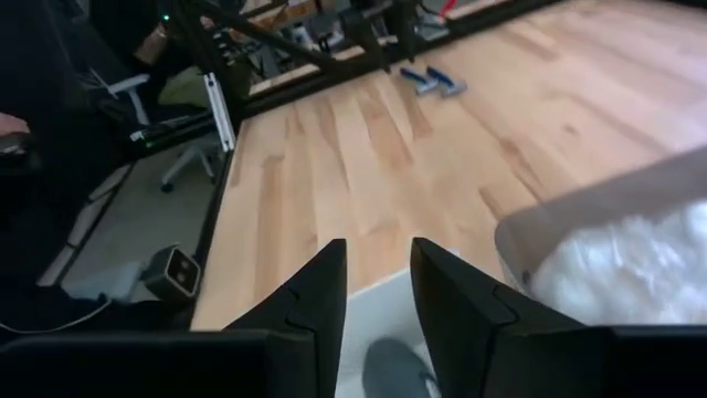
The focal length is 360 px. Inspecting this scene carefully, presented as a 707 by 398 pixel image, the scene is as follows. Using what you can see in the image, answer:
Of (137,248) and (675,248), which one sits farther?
(137,248)

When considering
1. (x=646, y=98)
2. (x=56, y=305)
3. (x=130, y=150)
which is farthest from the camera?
(x=130, y=150)

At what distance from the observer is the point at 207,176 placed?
95.23 inches

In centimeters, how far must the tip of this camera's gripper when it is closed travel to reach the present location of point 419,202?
28.7

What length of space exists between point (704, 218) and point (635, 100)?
23.7 cm

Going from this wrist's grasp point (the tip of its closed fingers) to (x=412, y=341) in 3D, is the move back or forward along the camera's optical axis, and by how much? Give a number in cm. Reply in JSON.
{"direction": "forward", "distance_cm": 15.4}

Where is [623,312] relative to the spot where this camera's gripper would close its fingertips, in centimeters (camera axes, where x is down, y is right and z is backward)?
(4.4, 13.6, -8.2)

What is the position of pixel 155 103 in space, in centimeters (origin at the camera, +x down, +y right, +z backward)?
(-53.8, -112.7, -204.9)

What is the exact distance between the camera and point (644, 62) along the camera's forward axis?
17.58 inches

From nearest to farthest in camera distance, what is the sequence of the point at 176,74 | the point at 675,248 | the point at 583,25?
1. the point at 675,248
2. the point at 583,25
3. the point at 176,74

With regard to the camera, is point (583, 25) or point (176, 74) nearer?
point (583, 25)

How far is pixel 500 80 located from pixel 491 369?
0.543 m

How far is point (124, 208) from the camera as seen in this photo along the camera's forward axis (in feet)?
8.113

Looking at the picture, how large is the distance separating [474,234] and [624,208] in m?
0.121

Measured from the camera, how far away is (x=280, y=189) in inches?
19.40

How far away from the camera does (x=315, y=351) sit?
57 millimetres

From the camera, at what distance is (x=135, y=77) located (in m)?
1.936

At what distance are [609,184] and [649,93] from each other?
0.263 meters

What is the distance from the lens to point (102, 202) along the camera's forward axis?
2642 millimetres

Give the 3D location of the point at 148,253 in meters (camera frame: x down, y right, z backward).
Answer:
(0.311, -1.114, -1.960)

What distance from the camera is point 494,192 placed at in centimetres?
36.4

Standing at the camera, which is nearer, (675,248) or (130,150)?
(675,248)

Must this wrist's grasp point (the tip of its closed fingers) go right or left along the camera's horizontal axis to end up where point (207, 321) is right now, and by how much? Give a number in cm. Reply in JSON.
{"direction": "left", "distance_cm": 15.4}

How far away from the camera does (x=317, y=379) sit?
2.38 inches

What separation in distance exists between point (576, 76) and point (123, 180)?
3156 mm

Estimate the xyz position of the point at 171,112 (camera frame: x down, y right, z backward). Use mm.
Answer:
(-498, -1054, -2097)

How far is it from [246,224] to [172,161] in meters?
2.557
